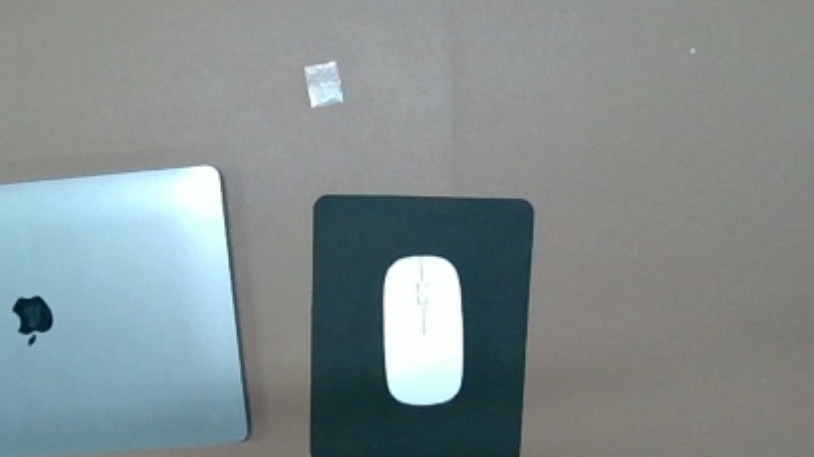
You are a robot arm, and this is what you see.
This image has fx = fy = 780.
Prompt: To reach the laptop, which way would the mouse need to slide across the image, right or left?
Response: Left

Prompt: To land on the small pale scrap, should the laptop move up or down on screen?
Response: Up

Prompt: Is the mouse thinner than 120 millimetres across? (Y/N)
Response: Y

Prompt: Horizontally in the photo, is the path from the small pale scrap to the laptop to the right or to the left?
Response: Left

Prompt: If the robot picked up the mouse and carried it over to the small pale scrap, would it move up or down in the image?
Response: Up

